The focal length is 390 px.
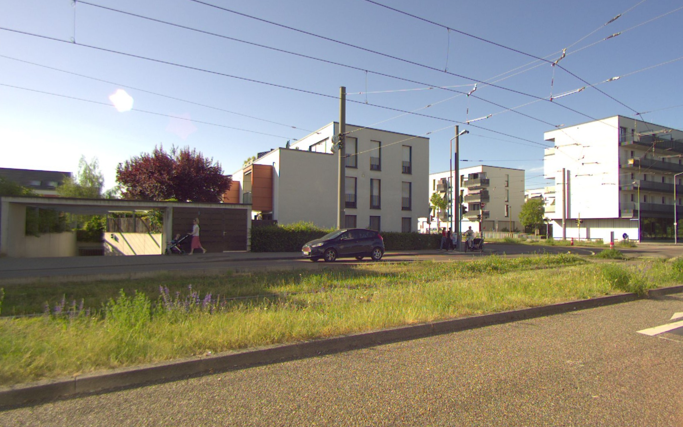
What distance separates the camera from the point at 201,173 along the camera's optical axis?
27.0 meters

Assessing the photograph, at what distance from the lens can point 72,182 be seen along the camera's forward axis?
51203 mm

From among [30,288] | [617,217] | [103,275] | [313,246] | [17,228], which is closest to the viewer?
[30,288]

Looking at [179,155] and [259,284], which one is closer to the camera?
[259,284]

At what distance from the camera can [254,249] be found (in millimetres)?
21781

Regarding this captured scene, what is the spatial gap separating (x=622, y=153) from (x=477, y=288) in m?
58.3

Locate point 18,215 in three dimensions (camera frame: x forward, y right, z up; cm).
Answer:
(1908, -1545, -8)

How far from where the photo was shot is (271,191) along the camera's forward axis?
90.8 ft

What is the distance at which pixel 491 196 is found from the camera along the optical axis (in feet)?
250

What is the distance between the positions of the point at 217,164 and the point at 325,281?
68.3 feet

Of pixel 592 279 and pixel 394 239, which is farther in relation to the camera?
pixel 394 239

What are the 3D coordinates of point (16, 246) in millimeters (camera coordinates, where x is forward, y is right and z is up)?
(18980, -15443, -1509)

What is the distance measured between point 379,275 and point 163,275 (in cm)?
615

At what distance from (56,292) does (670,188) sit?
2443 inches

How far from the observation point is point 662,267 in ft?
38.6

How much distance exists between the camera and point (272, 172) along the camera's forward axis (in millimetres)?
27748

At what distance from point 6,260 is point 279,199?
1479cm

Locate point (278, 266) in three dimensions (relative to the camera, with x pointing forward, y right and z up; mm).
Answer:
(13164, -2102, -1709)

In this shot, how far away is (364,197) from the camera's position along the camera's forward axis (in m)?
30.5

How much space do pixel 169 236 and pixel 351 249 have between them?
9.60m

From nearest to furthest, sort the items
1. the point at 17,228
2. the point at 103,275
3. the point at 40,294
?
the point at 40,294 → the point at 103,275 → the point at 17,228

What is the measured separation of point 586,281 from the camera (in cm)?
814

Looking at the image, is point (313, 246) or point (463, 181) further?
point (463, 181)
